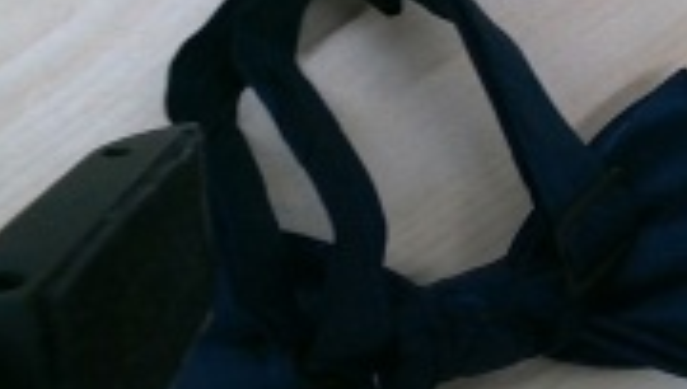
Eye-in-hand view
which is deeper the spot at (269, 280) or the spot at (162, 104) spot at (162, 104)
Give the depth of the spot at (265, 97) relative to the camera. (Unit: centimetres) 14.7
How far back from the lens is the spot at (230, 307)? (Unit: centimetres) 13.7
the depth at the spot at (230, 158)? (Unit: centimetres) 14.5
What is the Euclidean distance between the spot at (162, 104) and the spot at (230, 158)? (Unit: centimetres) 2.3
